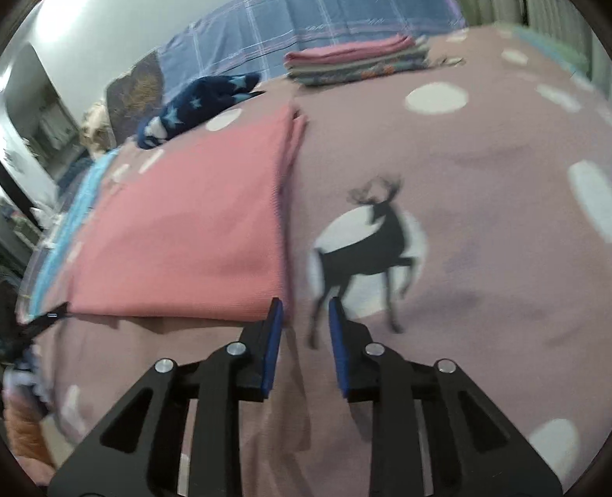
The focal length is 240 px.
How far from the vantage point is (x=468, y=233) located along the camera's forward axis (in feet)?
0.36

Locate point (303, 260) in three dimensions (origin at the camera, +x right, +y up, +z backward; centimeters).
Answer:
(-0.1, -0.7, -14.4)

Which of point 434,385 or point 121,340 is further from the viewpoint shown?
point 121,340

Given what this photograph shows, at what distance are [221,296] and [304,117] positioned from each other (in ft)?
0.70

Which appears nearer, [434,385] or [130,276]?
[434,385]

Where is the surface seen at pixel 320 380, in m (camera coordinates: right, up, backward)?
(0.007, -0.062, -0.100)

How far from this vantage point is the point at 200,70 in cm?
78.8

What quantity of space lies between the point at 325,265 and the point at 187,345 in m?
0.10

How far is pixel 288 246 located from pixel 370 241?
52 millimetres

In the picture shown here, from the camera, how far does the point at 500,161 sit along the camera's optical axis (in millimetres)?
119

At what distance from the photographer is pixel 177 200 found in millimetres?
236

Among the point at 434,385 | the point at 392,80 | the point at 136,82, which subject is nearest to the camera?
the point at 434,385

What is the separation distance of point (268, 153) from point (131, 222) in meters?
0.21

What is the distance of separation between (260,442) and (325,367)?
53 millimetres

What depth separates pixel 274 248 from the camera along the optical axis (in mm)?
152

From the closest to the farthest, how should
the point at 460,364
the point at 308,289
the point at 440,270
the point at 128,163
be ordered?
the point at 460,364, the point at 440,270, the point at 308,289, the point at 128,163

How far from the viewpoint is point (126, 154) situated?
2.022 ft

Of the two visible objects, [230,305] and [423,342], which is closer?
[423,342]

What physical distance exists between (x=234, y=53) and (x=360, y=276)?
1.10 meters

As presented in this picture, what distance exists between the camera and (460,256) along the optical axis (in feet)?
0.35

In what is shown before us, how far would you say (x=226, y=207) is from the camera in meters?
0.19

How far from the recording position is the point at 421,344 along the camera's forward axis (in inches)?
3.74

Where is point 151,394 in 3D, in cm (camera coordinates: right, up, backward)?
(-4.8, -4.6, -5.2)
